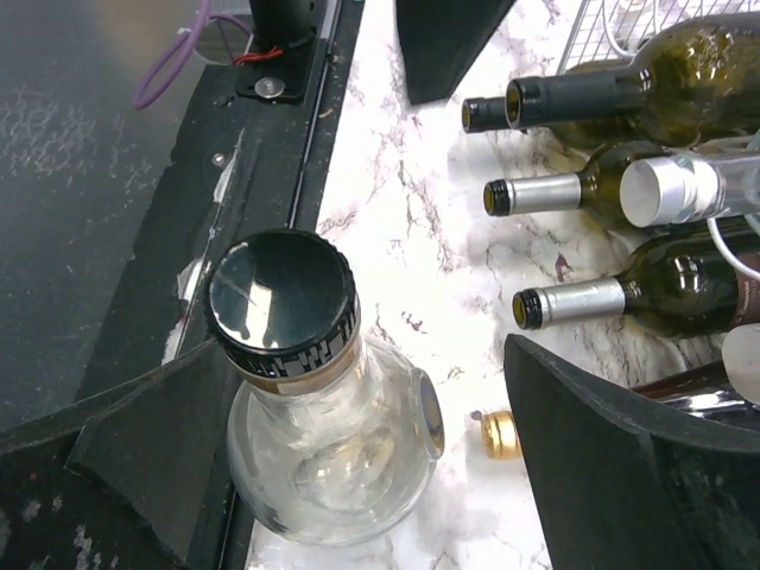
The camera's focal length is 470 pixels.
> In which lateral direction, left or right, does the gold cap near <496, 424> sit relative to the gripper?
The answer is right.
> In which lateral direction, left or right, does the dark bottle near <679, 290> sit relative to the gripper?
The answer is right.
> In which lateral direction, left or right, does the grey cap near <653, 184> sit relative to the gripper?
The answer is right.
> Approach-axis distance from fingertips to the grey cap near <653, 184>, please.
I'd say 9.6 centimeters.
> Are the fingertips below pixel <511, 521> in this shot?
No.
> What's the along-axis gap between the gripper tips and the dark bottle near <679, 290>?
About 11.3 centimeters, forward only.
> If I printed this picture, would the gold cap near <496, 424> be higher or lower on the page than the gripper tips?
The gold cap near <496, 424> is lower in the picture.
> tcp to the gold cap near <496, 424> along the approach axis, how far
The gold cap near <496, 424> is 3.8 centimeters ahead.
